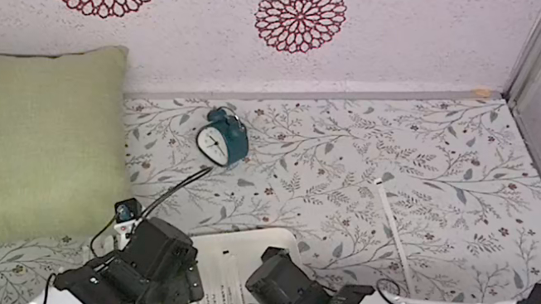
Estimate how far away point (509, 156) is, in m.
1.152
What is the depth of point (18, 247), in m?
1.021
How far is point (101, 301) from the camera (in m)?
0.607
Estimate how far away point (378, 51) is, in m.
1.215
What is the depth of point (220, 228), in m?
1.050
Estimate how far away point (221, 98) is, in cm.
124.6
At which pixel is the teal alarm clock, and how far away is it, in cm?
(224, 137), 108.3 cm
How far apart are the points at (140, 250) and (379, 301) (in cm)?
25.5
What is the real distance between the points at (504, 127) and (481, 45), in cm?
16.4
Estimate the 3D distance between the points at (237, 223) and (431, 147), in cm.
41.1
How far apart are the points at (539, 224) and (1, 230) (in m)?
0.892
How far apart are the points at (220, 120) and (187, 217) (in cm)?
18.1
